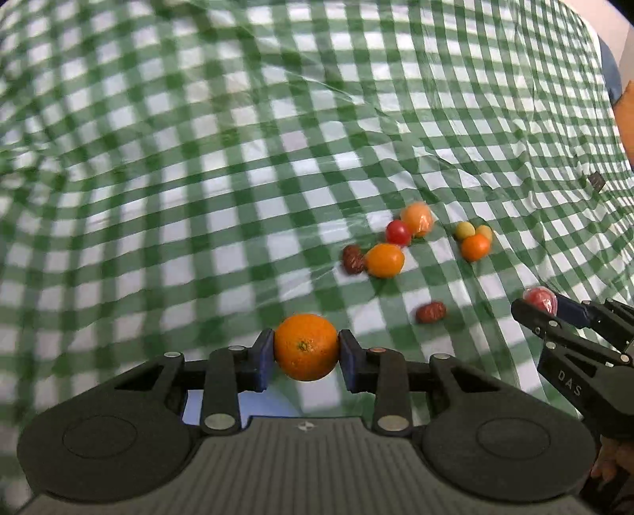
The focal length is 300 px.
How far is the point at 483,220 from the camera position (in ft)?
1.149

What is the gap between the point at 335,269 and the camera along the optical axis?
31.0 cm

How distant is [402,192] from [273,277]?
0.206m

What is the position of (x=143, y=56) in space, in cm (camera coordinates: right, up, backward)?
(-24.5, 30.8, -30.6)

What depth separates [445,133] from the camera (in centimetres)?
43.4

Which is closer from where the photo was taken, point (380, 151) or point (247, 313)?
point (247, 313)

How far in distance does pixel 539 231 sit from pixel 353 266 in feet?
1.025

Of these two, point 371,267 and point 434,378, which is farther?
point 371,267

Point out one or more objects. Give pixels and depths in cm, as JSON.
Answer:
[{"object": "red tomato", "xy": [398, 233], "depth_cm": 31.3}, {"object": "orange tomato", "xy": [384, 260], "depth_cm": 29.2}, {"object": "wrapped orange fruit", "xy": [417, 219], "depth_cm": 31.8}, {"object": "green checked cloth", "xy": [198, 178], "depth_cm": 38.0}, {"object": "small orange", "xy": [474, 247], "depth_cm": 30.5}]

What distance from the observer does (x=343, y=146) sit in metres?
0.401

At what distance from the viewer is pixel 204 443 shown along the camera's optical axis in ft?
0.166

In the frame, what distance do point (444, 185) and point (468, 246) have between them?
0.116 m

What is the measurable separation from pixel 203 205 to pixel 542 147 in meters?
0.660

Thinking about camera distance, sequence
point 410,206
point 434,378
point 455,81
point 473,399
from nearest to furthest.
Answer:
point 473,399 < point 434,378 < point 410,206 < point 455,81

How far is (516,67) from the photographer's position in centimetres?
42.0

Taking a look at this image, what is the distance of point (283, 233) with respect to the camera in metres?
0.334

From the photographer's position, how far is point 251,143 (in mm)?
403

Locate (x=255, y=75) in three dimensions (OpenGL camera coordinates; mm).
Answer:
(-80, 287, -377)
